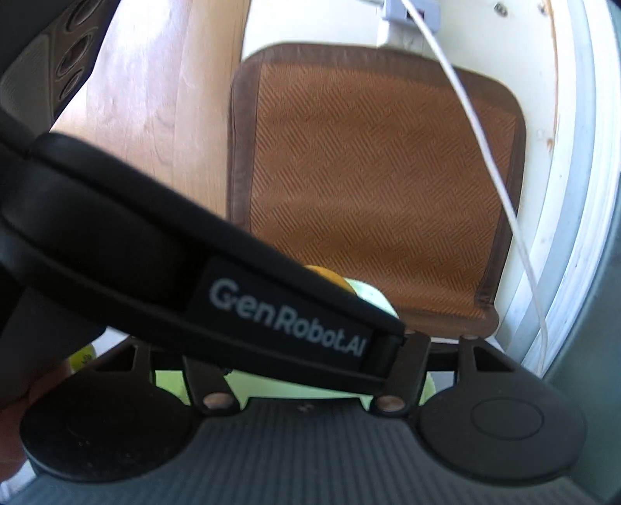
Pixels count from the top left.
The surface at 542,270 is at a depth of 30.1 cm.
From the viewpoint of this photo, the surface at 349,9 is 27.2 cm away.
Measured from the camera, the surface at 141,149 is 37.8 cm away.
